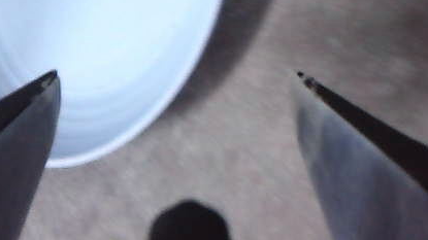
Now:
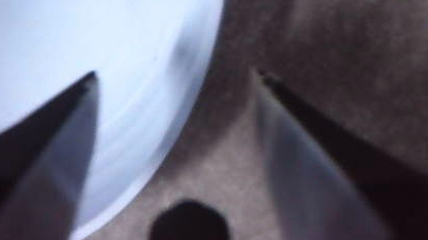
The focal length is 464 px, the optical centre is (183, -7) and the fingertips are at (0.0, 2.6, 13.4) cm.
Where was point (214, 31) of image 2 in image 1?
[217, 5]
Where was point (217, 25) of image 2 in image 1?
[219, 0]
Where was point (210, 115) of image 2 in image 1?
[213, 67]
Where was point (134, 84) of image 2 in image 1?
[155, 45]
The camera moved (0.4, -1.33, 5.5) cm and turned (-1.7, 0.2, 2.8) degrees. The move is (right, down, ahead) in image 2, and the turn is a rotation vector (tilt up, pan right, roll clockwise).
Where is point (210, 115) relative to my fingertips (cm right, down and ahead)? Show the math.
Match in image 1: (213, 67)
Lens distortion: small
Without the rotation = (213, 67) rotated by (1.7, -0.2, -2.8) degrees = (214, 51)
Parallax in y = 51 - 115 = -64 px
Pixels from centre = 51 - (-7) = 58 px
Depth = (focal length * move down - pixels from centre * move ahead) / parallax = (464 * (-1.33) - 58 * 5.5) / (-64) = (-617.12 - 319) / (-64) = -936.12 / (-64) = 14.6 cm
Right of the camera = (x - centre x) * depth / focal length = (210 - 183) * 14.6 / 464 = 0.8 cm
Down from the camera = (y - centre y) * depth / focal length = (115 - (-7)) * 14.6 / 464 = 3.8 cm
From the fingertips = (right, down, depth) - fingertips = (0.8, 3.8, 14.6) - (0.0, 2.6, 13.4) = (0.8, 1.2, 1.2) cm
Between the fingers? maybe
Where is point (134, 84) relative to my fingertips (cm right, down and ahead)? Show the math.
Match in image 1: (155, 45)
Lens distortion: small
Without the rotation = (155, 45) rotated by (1.7, -0.2, -2.8) degrees = (156, 32)
Parallax in y = 32 - 84 = -52 px
Pixels from centre = 32 - (-7) = 39 px
Depth = (focal length * move down - pixels from centre * move ahead) / parallax = (464 * (-1.33) - 39 * 5.5) / (-52) = (-617.12 - 214.5) / (-52) = -831.62 / (-52) = 16.0 cm
Right of the camera = (x - centre x) * depth / focal length = (134 - 183) * 16.0 / 464 = -1.7 cm
Down from the camera = (y - centre y) * depth / focal length = (84 - (-7)) * 16.0 / 464 = 3.1 cm
From the fingertips = (right, down, depth) - fingertips = (-1.7, 3.1, 16.0) - (0.0, 2.6, 13.4) = (-1.7, 0.5, 2.6) cm
Between the fingers? no
